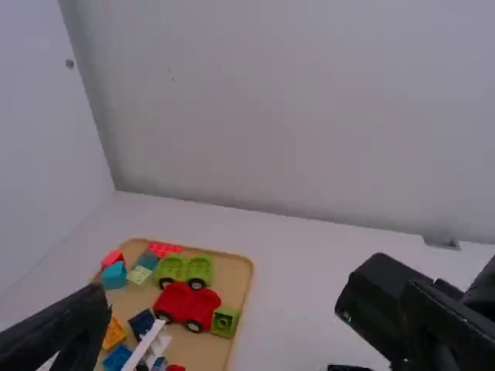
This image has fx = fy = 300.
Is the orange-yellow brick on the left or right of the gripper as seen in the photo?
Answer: left
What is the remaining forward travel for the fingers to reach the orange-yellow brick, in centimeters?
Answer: 21.6 cm
